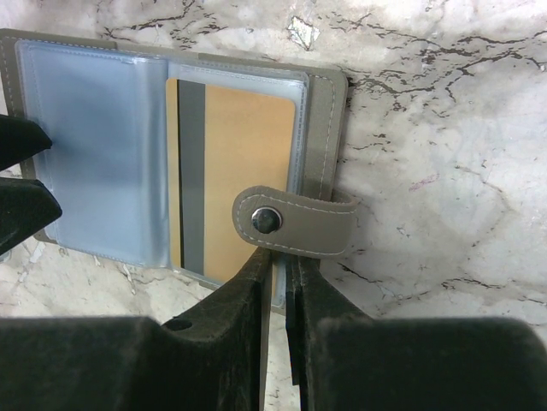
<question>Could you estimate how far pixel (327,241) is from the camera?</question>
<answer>Approximately 12.4 cm.</answer>
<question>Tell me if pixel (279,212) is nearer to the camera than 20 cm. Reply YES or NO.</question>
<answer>YES.</answer>
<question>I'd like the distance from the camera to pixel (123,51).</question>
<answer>Approximately 15.0 cm.</answer>
